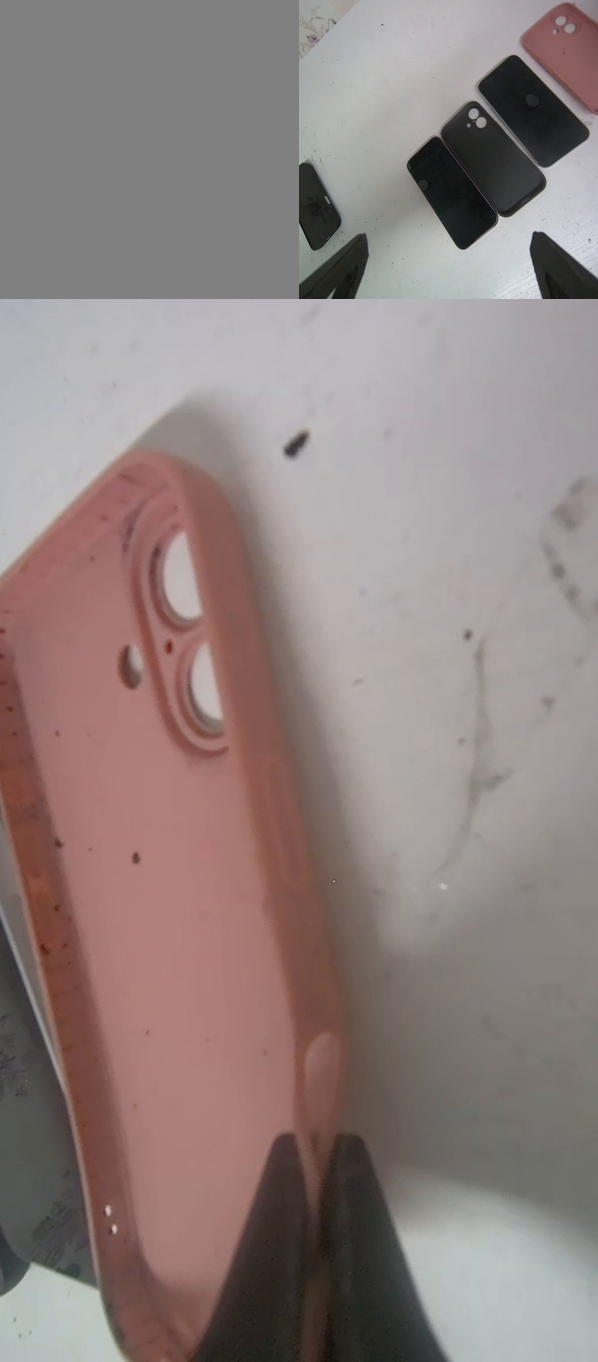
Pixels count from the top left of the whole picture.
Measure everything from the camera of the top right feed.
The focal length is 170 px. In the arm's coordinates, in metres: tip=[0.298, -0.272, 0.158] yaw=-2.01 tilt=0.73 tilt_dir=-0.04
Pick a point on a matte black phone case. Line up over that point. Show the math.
Matte black phone case: at (494, 160)
Where the gripper would land: (483, 207)
Error right in the image ≈ 0.017 m
Error up in the image ≈ 0.060 m
Image right, in the arm's axes = (cos(yaw), sin(yaw)) = (cos(-2.01), sin(-2.01)) = (-0.425, -0.905)
Image up, in the arm's axes = (-sin(yaw), cos(yaw)) = (0.905, -0.425)
Move = error right × image right + error up × image up = 0.017 × (-0.425, -0.905) + 0.060 × (0.905, -0.425) = (0.047, -0.041) m
New position = tip + move = (0.298, -0.272) + (0.047, -0.041) = (0.345, -0.313) m
Length of the move = √(0.047² + (-0.041)²) = 0.062 m
Lined up before the move (within 0.02 m)? 0.062 ≥ 0.02, so no
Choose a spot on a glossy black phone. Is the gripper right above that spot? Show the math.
Glossy black phone: at (533, 111)
Where the gripper would land: (483, 207)
Error right in the image ≈ 0.074 m
Error up in the image ≈ 0.121 m
Image right, in the arm's axes = (cos(yaw), sin(yaw)) = (cos(-2.01), sin(-2.01)) = (-0.425, -0.905)
Image up, in the arm's axes = (-sin(yaw), cos(yaw)) = (0.905, -0.425)
Move = error right × image right + error up × image up = 0.074 × (-0.425, -0.905) + 0.121 × (0.905, -0.425) = (0.078, -0.118) m
New position = tip + move = (0.298, -0.272) + (0.078, -0.118) = (0.376, -0.390) m
Length of the move = √(0.078² + (-0.118)²) = 0.141 m
Lined up (within 0.02 m)? 0.141 ≥ 0.02, so no
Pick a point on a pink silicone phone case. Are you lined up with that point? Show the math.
Pink silicone phone case: at (587, 59)
Where the gripper would land: (483, 207)
Error right in the image ≈ 0.144 m
Error up in the image ≈ 0.180 m
Image right, in the arm's axes = (cos(yaw), sin(yaw)) = (cos(-2.01), sin(-2.01)) = (-0.425, -0.905)
Image up, in the arm's axes = (-sin(yaw), cos(yaw)) = (0.905, -0.425)
Move = error right × image right + error up × image up = 0.144 × (-0.425, -0.905) + 0.180 × (0.905, -0.425) = (0.102, -0.207) m
New position = tip + move = (0.298, -0.272) + (0.102, -0.207) = (0.400, -0.479) m
Length of the move = √(0.102² + (-0.207)²) = 0.231 m
Lined up (within 0.02 m)? 0.231 ≥ 0.02, so no
